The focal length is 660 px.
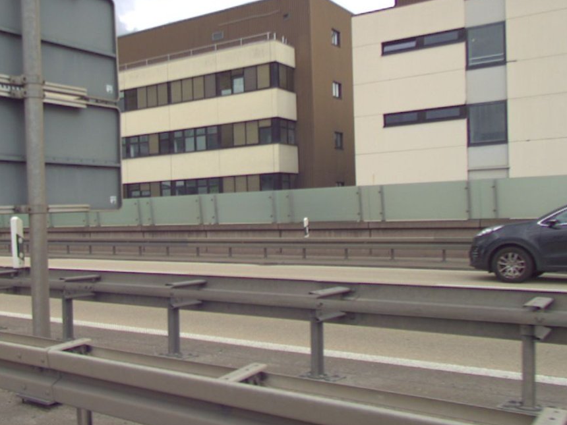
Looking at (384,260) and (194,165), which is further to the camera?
(194,165)

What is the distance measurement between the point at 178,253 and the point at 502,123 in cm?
2444

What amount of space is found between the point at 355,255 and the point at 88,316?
40.6 ft

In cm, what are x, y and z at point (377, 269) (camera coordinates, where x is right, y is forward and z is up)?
(233, 1772, -145)

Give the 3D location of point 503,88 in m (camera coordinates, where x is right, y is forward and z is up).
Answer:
(11.22, 37.45, 6.32)

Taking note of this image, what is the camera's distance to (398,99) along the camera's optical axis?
39668mm

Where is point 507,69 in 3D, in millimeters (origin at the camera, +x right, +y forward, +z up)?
(11368, 37184, 7218)

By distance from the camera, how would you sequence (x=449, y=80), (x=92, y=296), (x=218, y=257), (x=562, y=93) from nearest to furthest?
(x=92, y=296)
(x=218, y=257)
(x=562, y=93)
(x=449, y=80)

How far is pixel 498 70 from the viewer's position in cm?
3760

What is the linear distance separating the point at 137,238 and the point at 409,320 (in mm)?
20703

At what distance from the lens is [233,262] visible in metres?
20.8

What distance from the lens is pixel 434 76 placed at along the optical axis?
127 feet

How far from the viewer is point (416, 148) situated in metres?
39.2

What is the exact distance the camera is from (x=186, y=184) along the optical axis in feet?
184

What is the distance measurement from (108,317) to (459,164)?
32.1 metres

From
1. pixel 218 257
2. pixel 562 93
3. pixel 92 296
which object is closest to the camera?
pixel 92 296

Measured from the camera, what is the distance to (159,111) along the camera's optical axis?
56.9 metres

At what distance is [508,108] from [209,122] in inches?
983

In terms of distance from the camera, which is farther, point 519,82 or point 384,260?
point 519,82

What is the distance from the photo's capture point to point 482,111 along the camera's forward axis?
41327mm

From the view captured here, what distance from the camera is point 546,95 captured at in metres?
36.5

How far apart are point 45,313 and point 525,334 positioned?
653 cm

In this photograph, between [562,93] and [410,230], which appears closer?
[410,230]
